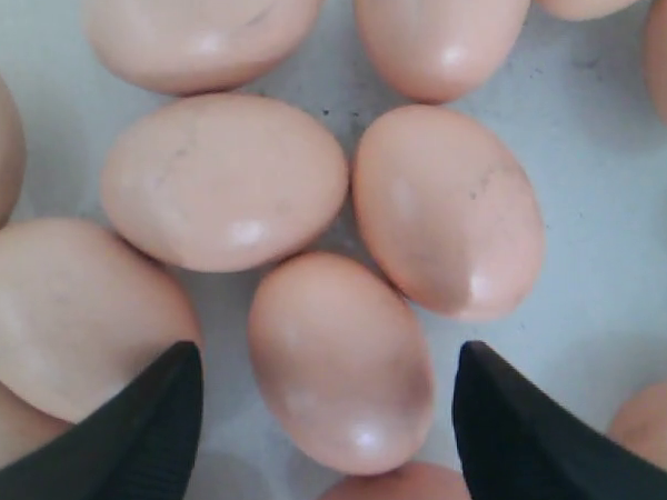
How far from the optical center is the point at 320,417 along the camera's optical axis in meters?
0.124

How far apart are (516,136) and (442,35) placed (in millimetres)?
54

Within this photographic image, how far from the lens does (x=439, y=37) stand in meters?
0.122

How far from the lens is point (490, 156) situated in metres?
0.126

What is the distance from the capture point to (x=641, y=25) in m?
0.166

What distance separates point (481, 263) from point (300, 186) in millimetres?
45

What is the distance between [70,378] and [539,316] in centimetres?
12.9

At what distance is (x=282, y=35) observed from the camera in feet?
0.393

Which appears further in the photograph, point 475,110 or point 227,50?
point 475,110

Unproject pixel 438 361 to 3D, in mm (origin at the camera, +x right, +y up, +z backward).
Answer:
(32, -34, -166)

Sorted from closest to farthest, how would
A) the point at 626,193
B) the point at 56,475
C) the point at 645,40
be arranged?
the point at 56,475 < the point at 645,40 < the point at 626,193

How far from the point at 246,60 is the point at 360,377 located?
0.075 meters

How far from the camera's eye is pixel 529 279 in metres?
0.129

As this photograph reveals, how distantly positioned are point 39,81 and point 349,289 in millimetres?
105

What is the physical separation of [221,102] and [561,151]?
0.103m

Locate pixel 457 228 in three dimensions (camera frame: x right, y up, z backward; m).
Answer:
(0.028, 0.005, -0.124)

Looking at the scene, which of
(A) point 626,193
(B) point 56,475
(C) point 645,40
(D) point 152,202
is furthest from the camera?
(A) point 626,193

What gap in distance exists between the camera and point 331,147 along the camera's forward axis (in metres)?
0.129

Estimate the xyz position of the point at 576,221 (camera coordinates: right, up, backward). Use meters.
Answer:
(0.074, 0.009, -0.167)

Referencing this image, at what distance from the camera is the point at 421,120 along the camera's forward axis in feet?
0.423

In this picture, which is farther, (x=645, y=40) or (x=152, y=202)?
(x=645, y=40)

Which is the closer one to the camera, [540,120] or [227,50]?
[227,50]

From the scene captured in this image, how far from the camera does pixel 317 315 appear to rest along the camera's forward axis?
126 mm
